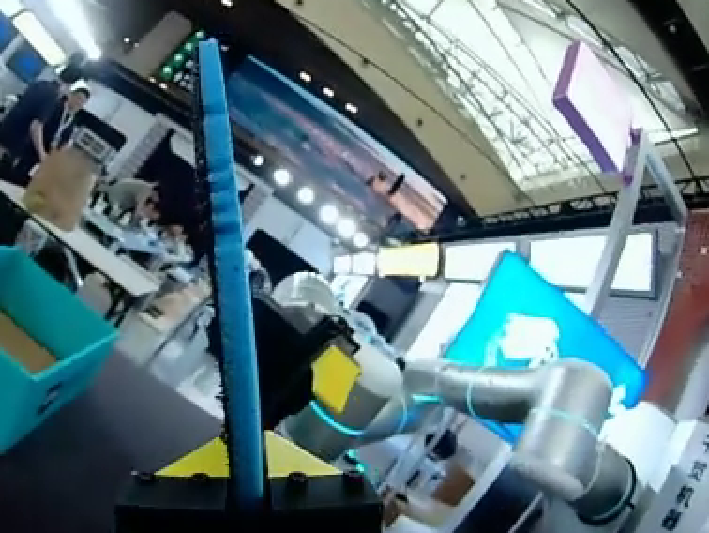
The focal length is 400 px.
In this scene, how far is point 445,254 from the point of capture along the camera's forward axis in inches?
226.84

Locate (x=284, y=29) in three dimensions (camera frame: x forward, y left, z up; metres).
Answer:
(5.500, 0.907, 3.817)

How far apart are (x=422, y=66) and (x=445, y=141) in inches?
48.45

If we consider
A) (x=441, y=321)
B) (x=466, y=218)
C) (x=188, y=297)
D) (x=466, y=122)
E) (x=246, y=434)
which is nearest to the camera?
(x=246, y=434)

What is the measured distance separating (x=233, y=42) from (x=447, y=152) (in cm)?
425.1

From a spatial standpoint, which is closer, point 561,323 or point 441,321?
point 561,323

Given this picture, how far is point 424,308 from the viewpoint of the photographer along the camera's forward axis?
577.8 cm

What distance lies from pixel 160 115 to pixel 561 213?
261.52 inches

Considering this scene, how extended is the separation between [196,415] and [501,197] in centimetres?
633.1

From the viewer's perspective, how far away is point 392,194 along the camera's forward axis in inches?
273.69

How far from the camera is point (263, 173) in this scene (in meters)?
6.577

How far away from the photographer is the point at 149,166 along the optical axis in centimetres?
589.2

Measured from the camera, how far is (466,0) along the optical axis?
4.260m

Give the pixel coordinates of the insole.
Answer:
(226, 291)

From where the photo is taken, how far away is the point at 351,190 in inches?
268.73

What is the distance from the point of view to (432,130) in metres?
5.986

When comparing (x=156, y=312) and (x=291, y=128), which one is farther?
(x=291, y=128)

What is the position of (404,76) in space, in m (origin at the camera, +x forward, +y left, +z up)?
(5.538, -0.886, 2.851)
